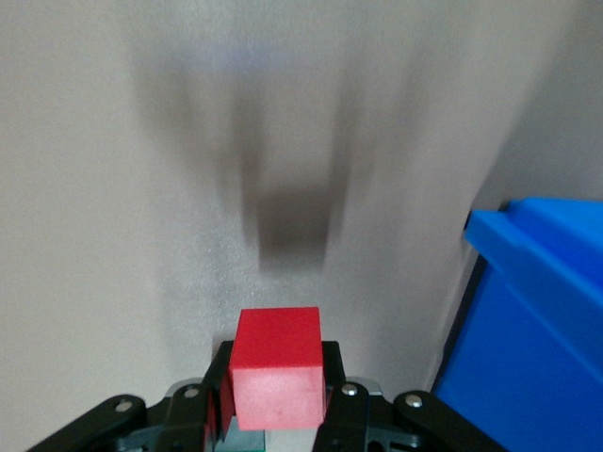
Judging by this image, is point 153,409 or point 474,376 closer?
point 153,409

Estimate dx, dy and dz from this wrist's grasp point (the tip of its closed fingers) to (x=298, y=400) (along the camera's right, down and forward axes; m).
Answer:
(0.009, 0.005, -0.028)

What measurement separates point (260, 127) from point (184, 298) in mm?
105

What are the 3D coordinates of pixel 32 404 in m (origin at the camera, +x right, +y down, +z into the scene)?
(-0.175, 0.114, 0.233)

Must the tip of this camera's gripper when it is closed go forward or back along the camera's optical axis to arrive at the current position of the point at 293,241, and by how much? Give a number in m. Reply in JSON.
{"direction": "forward", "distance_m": 0.031}

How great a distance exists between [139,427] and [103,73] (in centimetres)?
13.7

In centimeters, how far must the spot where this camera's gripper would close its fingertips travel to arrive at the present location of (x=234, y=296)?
5.6

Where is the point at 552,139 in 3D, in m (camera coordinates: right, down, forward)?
(0.125, -0.044, 0.181)

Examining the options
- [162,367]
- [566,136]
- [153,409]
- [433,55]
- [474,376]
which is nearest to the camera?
[153,409]

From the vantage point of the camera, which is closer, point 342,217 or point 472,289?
point 342,217

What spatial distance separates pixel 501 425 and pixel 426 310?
0.07m

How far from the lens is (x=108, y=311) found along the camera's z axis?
206mm

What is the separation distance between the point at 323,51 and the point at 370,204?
7.7 centimetres

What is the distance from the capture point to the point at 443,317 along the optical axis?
227 mm

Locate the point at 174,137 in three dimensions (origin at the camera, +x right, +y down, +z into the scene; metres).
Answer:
(-0.059, -0.041, 0.166)

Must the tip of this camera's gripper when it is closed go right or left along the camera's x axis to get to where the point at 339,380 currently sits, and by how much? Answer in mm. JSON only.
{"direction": "right", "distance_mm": 23}

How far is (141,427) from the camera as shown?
0.348 ft

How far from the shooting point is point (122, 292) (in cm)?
20.1

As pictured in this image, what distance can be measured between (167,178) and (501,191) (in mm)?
171

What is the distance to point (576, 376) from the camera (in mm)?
133

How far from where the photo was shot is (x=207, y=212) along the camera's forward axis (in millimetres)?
184

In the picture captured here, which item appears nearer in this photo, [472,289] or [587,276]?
[587,276]

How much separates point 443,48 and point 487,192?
7.7 cm

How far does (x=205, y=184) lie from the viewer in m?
0.18

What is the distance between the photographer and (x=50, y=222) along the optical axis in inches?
7.06

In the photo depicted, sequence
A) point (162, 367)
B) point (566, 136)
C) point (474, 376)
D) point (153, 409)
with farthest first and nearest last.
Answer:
1. point (162, 367)
2. point (474, 376)
3. point (566, 136)
4. point (153, 409)

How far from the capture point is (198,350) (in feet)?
0.73
